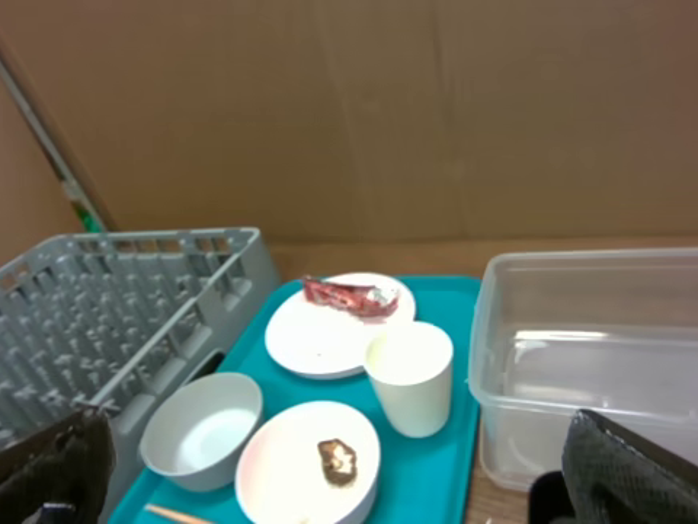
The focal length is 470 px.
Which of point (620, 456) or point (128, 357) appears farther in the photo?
point (128, 357)

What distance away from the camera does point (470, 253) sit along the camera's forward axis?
2.211 ft

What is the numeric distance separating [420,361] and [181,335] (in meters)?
0.276

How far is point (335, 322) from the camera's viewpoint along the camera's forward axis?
59.8 cm

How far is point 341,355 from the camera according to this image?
0.543 meters

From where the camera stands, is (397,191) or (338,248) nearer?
(397,191)

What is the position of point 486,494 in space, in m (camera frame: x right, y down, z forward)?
(0.108, 0.183, 0.374)

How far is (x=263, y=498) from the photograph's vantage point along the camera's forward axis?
387 mm

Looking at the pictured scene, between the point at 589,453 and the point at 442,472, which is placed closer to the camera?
the point at 589,453

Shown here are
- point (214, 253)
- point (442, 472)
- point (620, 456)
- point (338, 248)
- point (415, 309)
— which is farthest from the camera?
point (338, 248)

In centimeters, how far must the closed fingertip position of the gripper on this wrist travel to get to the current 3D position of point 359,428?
33.0

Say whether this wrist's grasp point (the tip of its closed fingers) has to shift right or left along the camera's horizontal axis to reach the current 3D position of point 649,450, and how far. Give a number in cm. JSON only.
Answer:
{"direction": "right", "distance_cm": 5.0}

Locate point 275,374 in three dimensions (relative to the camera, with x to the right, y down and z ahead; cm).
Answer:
(-8.6, 13.1, 55.0)

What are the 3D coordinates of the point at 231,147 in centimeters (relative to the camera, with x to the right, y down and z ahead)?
(-19.2, -18.6, 76.5)

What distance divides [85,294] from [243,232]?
33.8 centimetres

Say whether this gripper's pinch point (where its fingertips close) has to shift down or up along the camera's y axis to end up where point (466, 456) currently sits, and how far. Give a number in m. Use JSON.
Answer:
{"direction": "down", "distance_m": 0.126}

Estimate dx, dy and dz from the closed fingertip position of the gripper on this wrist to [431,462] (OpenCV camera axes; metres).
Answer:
(0.073, 0.137, 0.313)

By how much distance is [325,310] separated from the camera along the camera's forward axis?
61.7 cm

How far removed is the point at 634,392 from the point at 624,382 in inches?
0.54

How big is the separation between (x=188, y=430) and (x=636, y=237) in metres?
0.590

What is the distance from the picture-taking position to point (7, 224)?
0.923 m

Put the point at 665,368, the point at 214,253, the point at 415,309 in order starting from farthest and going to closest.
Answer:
the point at 214,253
the point at 415,309
the point at 665,368

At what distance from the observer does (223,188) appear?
82.2cm

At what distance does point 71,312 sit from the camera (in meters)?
0.773

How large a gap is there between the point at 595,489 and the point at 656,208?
61.2 cm

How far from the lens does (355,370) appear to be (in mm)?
508

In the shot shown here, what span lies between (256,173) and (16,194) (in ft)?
1.816
